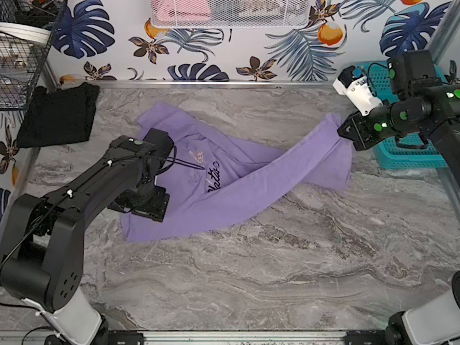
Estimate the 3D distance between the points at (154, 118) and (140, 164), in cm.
49.1
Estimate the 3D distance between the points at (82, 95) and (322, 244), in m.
0.81
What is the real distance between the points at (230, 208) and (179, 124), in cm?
31.5
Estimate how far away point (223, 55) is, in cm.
120.1
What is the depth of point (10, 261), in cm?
47.2
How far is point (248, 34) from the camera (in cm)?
113.9
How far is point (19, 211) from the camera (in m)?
0.47
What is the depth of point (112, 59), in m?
1.21
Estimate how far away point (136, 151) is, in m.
0.65
